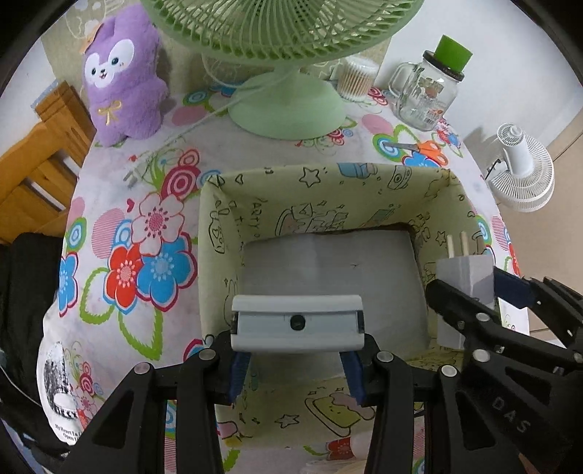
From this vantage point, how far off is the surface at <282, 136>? Approximately 0.252 meters
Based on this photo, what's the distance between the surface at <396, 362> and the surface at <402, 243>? Approximately 0.175 meters
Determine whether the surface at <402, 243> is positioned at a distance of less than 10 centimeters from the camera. No
